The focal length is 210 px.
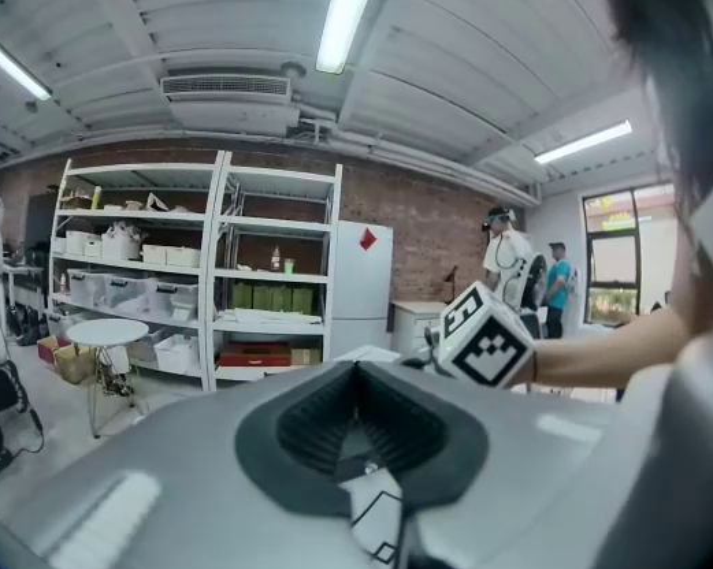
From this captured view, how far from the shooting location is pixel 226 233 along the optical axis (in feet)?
6.363

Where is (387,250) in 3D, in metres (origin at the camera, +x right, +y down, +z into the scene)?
(0.296, -0.311, 1.894)

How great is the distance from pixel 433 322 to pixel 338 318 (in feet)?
3.566

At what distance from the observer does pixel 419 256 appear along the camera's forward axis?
2750mm

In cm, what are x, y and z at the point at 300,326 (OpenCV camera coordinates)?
(-47.2, 36.0, 171.4)

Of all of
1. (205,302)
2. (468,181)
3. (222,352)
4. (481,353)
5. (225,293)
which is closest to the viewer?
(481,353)

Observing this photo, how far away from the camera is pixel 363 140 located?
76.54 inches

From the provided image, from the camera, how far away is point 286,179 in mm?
1647

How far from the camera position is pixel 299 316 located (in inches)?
71.90

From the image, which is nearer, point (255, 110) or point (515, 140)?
point (255, 110)

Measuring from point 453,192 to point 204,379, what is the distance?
385.8 centimetres

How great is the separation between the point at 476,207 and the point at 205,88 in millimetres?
3936

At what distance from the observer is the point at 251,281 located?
1879 millimetres

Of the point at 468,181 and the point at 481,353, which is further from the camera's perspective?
the point at 468,181

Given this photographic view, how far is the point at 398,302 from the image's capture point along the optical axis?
2634 millimetres

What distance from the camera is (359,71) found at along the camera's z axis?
3.951 feet

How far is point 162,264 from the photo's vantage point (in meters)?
1.303

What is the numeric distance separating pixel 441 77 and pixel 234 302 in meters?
2.905

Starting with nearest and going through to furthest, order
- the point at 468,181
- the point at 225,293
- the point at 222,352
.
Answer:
the point at 222,352, the point at 225,293, the point at 468,181

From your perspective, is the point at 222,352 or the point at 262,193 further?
the point at 262,193

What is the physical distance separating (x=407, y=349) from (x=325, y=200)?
6.424 feet

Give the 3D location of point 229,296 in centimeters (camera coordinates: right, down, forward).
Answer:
(-136.2, 15.0, 201.2)

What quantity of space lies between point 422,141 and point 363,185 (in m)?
1.104
